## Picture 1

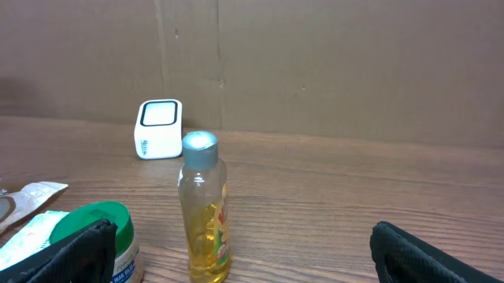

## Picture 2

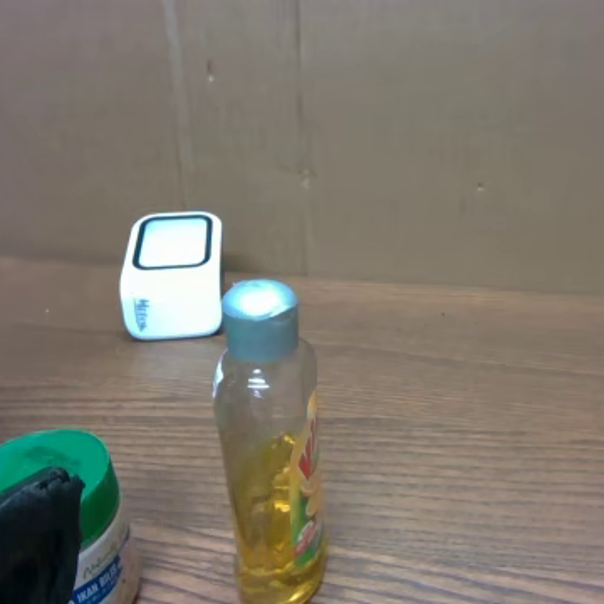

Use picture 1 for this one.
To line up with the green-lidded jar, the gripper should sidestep left.
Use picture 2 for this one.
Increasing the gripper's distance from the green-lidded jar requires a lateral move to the right.
